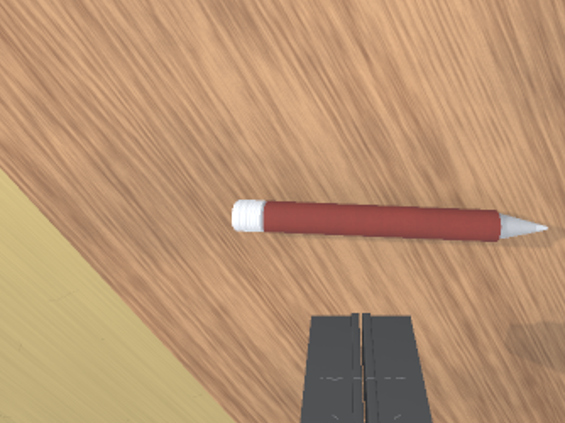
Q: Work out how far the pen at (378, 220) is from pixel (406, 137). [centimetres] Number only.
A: 3
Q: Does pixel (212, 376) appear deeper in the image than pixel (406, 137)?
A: yes
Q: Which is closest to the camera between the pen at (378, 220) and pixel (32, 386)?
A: pen at (378, 220)
